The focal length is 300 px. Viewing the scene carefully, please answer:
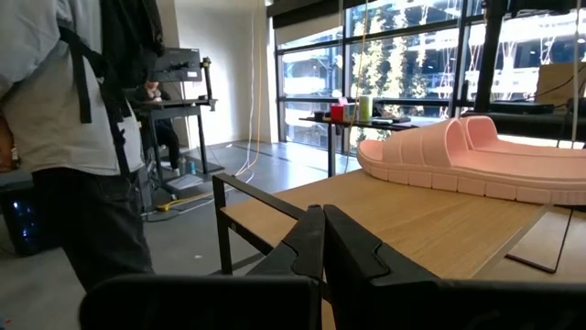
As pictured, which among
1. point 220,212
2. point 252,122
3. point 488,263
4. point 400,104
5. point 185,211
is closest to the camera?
point 488,263

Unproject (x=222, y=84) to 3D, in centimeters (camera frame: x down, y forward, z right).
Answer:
(-118.8, 423.8, -104.4)

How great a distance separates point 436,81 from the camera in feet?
10.167

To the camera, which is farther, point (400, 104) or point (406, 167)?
point (400, 104)

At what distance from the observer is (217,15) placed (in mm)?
3964

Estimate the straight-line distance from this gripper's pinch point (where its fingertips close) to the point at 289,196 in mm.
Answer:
182

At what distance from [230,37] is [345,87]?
181.3 centimetres

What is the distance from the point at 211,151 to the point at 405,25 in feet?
9.744

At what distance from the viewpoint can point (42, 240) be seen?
184.8 centimetres

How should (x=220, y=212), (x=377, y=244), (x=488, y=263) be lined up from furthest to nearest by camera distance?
(x=220, y=212), (x=488, y=263), (x=377, y=244)

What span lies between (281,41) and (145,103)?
2312 mm

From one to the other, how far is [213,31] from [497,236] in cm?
439.3

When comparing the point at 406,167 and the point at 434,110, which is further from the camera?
the point at 434,110

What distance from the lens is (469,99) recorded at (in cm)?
292.4

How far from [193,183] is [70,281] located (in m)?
1.388

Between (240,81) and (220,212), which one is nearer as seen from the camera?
(220,212)

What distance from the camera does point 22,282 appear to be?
1.537m

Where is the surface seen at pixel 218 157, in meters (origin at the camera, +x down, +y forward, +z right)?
(-0.142, 4.006, -1.046)

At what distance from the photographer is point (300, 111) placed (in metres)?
4.207

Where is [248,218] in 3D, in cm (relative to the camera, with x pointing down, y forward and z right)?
(4.3, 24.9, -4.0)

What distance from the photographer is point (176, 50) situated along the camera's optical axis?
258.4 centimetres

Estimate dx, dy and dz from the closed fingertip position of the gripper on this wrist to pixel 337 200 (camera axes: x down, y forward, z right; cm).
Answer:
(1.2, 17.2, 2.9)

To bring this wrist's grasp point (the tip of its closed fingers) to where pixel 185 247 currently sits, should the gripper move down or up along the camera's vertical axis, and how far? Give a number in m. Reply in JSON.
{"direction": "down", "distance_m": 0.498}

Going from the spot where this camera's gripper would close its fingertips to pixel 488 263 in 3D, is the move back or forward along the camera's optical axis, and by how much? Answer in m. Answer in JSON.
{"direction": "forward", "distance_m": 0.075}

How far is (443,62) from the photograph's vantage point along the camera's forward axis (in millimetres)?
3022

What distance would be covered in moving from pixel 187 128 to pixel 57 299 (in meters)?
2.763

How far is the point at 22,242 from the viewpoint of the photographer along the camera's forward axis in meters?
1.776
